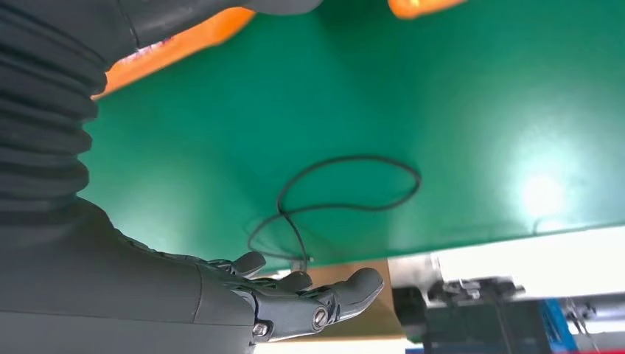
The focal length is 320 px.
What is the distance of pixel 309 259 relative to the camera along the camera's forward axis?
48.1cm

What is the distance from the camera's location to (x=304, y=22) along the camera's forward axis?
212 millimetres

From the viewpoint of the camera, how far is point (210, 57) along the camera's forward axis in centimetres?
23.1

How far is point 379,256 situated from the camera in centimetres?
47.7

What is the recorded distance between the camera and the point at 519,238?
1.470 feet

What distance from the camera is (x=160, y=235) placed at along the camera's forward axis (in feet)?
1.46
